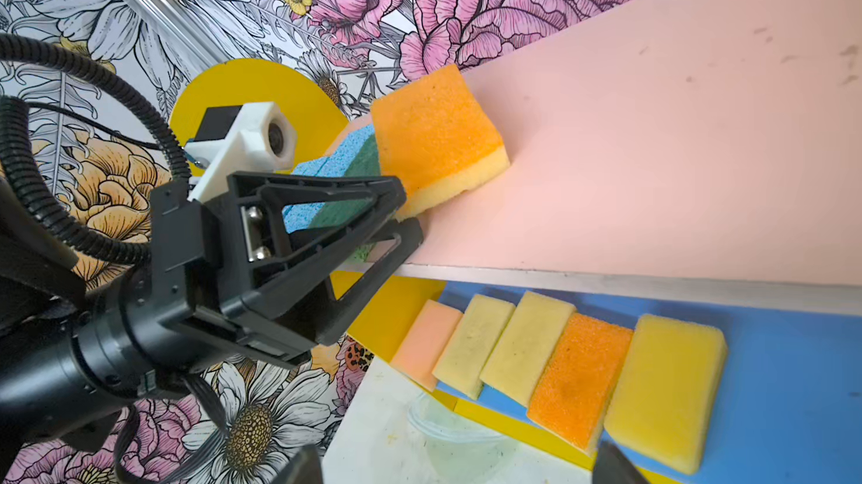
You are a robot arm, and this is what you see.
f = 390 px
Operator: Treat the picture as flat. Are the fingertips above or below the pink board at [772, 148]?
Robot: below
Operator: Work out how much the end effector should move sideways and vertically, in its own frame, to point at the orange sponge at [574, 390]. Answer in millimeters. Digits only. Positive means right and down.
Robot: [117, 204]
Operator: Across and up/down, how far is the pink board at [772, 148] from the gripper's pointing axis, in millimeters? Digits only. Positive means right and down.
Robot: [109, -54]
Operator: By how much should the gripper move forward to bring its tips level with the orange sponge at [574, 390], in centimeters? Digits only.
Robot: 21.4
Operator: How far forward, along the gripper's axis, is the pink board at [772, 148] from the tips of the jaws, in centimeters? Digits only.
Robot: 6.9
